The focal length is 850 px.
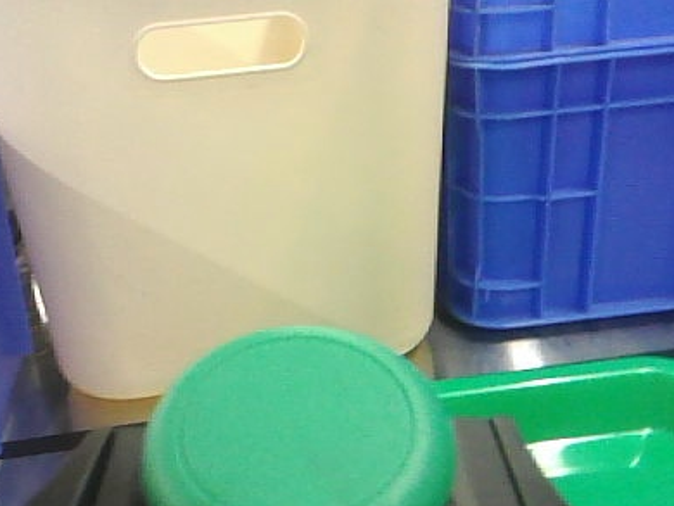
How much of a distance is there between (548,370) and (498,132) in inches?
5.26

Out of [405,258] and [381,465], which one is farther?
[405,258]

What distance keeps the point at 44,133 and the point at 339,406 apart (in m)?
0.334

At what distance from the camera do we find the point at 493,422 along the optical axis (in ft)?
0.364

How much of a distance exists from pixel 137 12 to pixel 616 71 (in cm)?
25.4

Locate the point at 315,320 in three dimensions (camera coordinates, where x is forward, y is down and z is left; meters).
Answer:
(0.468, 0.037, 0.012)

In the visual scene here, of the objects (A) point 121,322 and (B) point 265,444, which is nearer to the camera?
(B) point 265,444

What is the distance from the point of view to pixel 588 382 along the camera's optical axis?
421 mm

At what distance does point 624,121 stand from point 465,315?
14.3 cm

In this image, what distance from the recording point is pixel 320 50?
15.77 inches

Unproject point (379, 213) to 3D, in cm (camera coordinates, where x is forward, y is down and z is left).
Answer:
(44.8, -2.1, -2.2)

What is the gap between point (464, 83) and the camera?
1.537 ft

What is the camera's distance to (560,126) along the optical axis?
0.475m

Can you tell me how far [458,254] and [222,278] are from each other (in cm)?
15.6

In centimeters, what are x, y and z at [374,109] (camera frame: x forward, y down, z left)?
(42.1, -7.1, -1.8)

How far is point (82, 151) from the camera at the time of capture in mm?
401

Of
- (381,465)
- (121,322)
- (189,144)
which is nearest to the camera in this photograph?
(381,465)

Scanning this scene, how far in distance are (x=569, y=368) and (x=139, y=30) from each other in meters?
0.263

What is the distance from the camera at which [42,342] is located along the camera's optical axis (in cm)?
52.7

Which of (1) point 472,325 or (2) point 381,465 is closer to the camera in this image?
(2) point 381,465

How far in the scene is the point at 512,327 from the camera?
1.695 ft

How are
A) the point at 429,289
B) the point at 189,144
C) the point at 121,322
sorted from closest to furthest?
the point at 189,144 < the point at 121,322 < the point at 429,289

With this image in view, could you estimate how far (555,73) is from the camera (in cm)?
45.8
